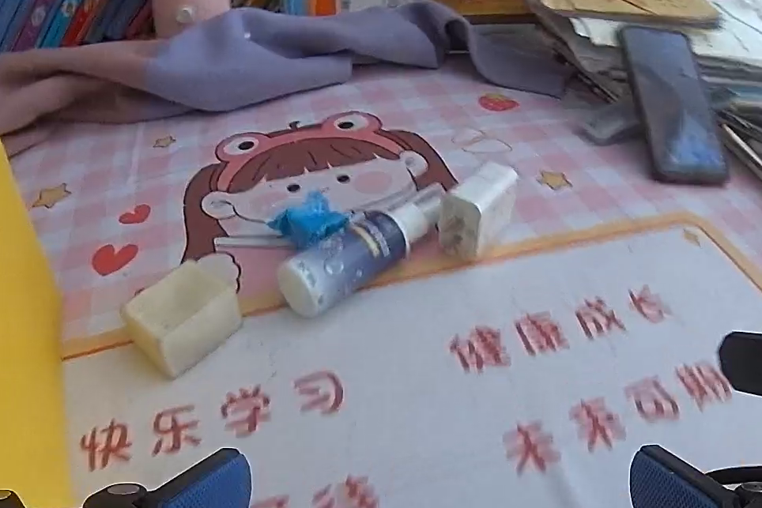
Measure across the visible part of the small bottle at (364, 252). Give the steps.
True span ≈ 3.3 cm
Edge pixels: (347, 224), (378, 273)
Span in pixels = √((378 − 347)² + (273 − 224)²) = 58 px
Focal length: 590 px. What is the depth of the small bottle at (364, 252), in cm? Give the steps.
Distance = focal length × true span / span in pixels = 590 × 3.3 / 58 = 33.6 cm
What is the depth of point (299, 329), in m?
0.313
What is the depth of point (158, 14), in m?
0.503
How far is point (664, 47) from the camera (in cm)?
47.5
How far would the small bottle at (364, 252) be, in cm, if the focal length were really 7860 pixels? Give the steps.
Distance = focal length × true span / span in pixels = 7860 × 3.3 / 58 = 447.2 cm
